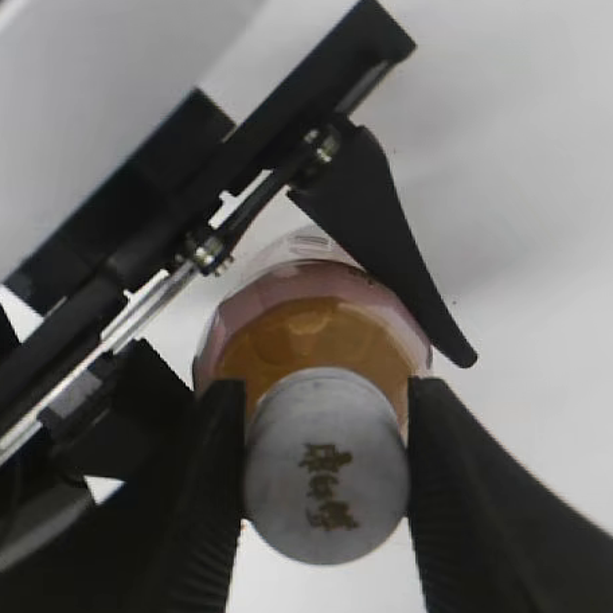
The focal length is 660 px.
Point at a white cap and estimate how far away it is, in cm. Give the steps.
Location: (327, 473)
Edges: (327, 367), (327, 563)
Span in the image = 563 - 367 = 196 px
Actual span ≈ 3.2 cm
Distance from the camera = focal length * actual span / span in the image = 660 * 3.2 / 196 = 10.8 cm
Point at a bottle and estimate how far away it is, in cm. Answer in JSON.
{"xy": [324, 346], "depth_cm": 14.3}
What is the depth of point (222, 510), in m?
0.094
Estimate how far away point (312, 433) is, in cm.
10.7
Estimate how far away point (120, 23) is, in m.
0.077
